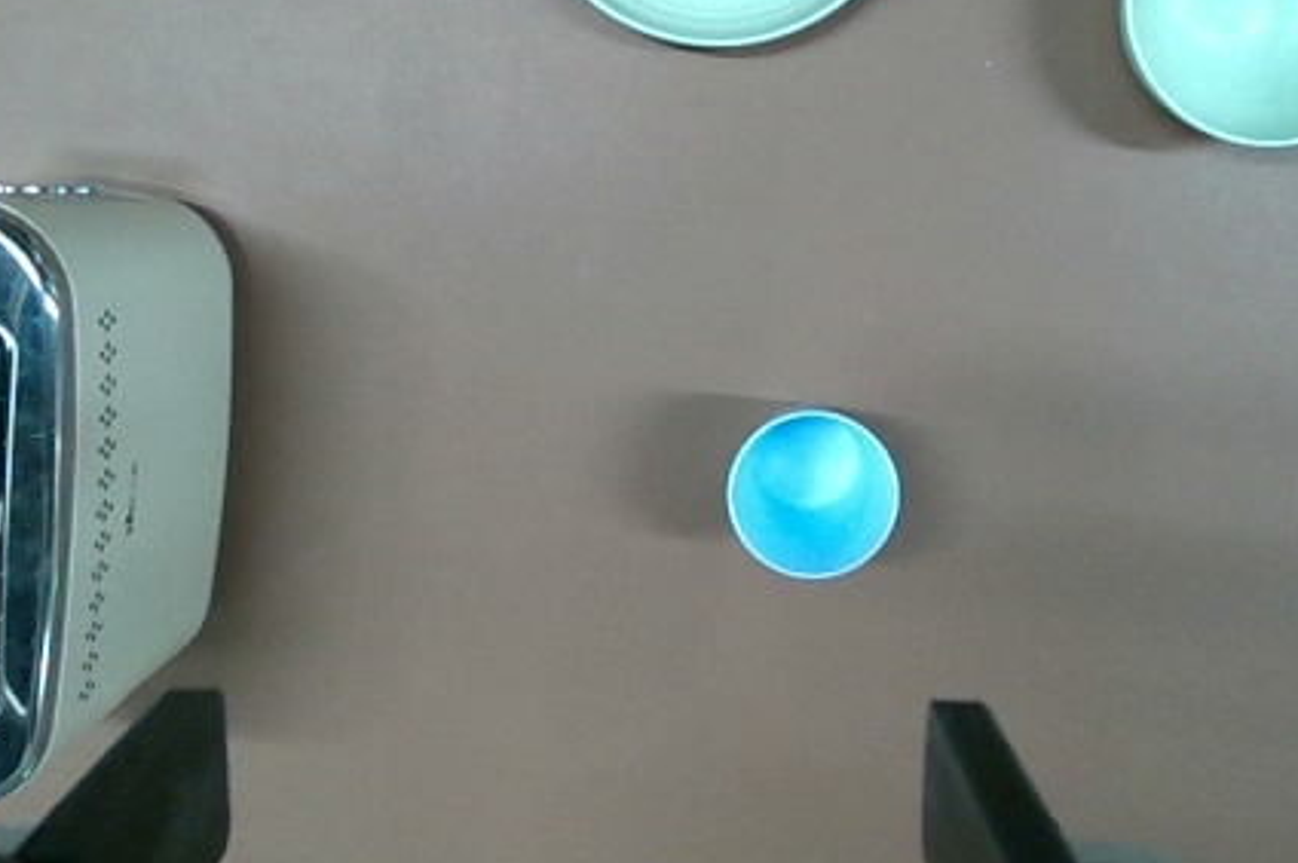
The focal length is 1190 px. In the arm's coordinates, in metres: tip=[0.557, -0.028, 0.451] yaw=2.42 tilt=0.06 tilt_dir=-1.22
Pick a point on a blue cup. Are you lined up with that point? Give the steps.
Blue cup: pixel (815, 485)
Spot straight below the gripper: (681, 383)
Gap right in the picture: about 0.068 m
Gap up in the picture: about -0.051 m
Picture right, in the arm's axes = (cos(yaw), sin(yaw)) = (cos(2.42), sin(2.42)) = (-0.751, 0.661)
Picture up, in the arm's axes = (-sin(yaw), cos(yaw)) = (-0.661, -0.751)
Move = gap right * picture right + gap up * picture up = 0.068 * (-0.751, 0.661) + (-0.051) * (-0.661, -0.751) = (-0.017, 0.083) m
Goal = tip + move = (0.557, -0.028) + (-0.017, 0.083) = (0.540, 0.055) m
Distance to move = sqrt((-0.017)^2 + 0.083^2) = 0.085 m
Lined up (within 0.02 m)? 0.085 >= 0.02, so no
